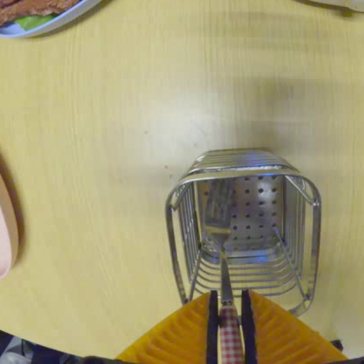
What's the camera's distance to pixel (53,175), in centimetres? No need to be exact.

27 centimetres.

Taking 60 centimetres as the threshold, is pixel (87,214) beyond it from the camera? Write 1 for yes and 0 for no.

0

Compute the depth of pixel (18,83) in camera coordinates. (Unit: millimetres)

I'd estimate 246 millimetres.

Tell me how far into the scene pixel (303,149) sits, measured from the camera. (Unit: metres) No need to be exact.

Looks like 0.21 metres.

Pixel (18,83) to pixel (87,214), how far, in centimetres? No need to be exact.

18 centimetres

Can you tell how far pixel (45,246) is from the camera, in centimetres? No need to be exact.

That's 29 centimetres.

